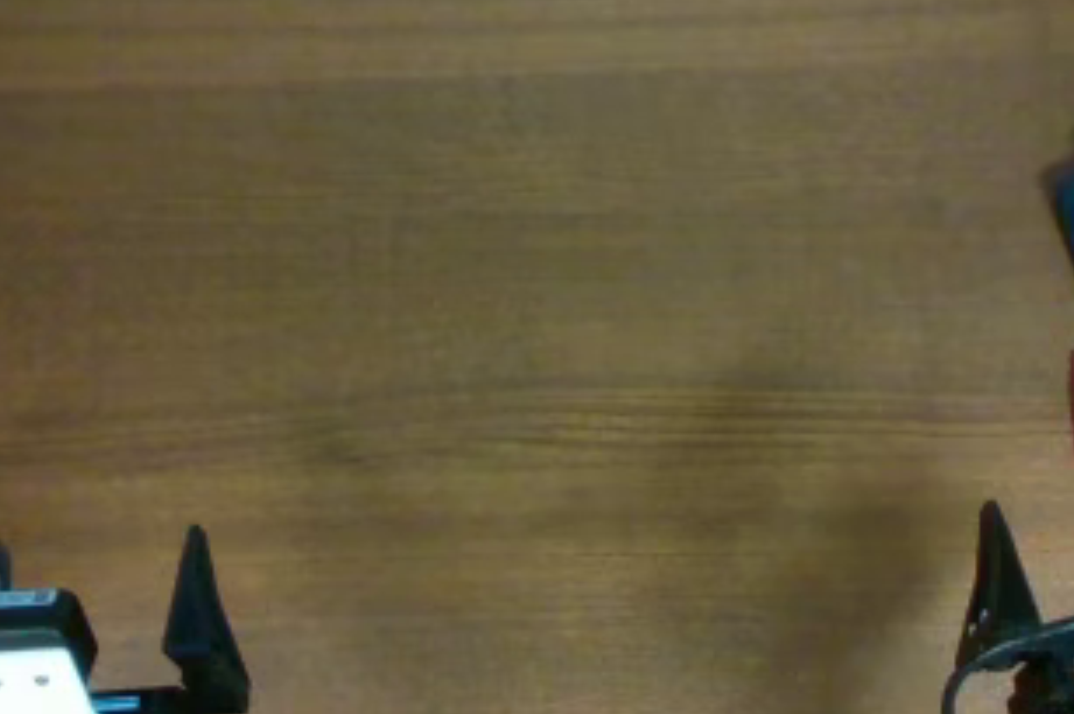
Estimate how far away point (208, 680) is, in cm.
71.5
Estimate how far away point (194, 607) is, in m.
0.72
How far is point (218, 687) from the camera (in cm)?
72.4
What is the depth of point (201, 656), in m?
0.70
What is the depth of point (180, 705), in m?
0.74
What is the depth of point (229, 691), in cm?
72.9
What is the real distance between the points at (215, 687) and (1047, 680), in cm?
37.1
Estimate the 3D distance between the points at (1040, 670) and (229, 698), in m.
0.37
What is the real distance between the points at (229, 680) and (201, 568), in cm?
6.0
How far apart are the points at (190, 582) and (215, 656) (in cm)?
3.9
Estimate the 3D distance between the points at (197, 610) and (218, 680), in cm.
3.3
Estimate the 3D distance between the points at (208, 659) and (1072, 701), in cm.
38.7
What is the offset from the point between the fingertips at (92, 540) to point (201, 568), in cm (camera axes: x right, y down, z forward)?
5.4, 1.2, -1.0
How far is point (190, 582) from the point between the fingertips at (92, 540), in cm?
7.0
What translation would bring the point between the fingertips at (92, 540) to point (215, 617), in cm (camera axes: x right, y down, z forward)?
6.2, 3.5, -1.3
